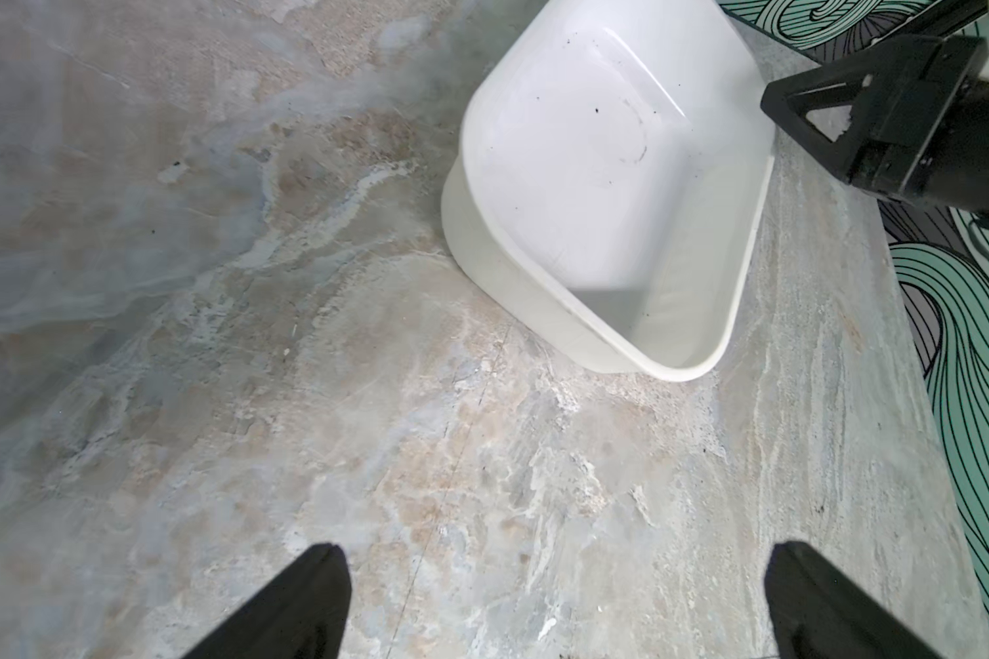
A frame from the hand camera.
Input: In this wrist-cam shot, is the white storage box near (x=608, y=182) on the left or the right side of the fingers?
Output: right
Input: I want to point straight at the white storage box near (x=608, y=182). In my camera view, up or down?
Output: up
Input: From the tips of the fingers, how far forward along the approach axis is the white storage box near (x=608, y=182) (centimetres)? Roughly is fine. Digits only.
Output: 24
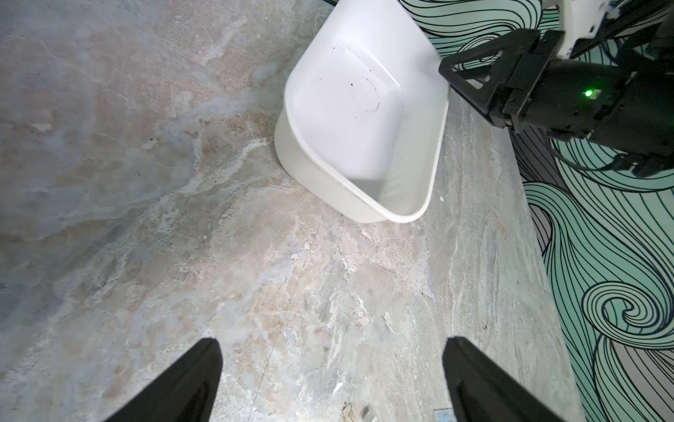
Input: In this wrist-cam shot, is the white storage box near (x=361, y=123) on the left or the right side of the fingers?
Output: right
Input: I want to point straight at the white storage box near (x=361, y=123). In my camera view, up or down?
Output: up
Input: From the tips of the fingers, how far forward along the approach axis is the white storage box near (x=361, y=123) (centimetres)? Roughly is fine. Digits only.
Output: 25
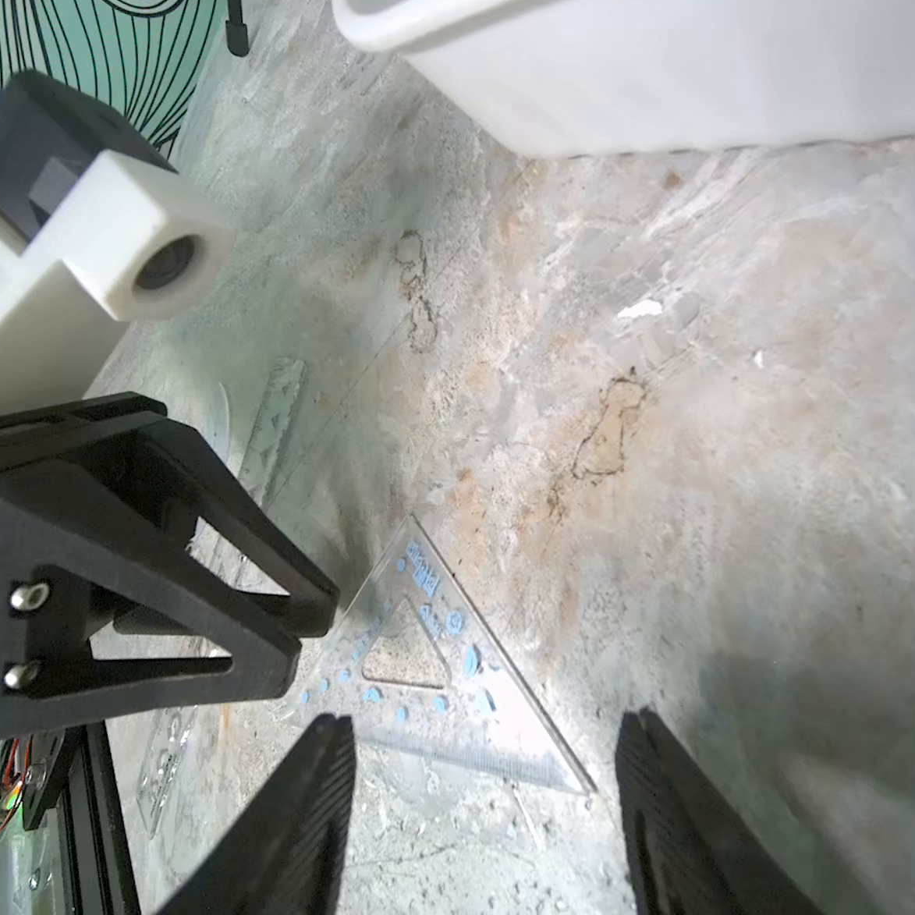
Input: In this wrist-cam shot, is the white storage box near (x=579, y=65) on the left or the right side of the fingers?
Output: right
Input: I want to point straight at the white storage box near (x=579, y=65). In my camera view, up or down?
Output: up
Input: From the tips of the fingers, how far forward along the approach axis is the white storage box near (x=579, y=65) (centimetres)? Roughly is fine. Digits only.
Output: 7
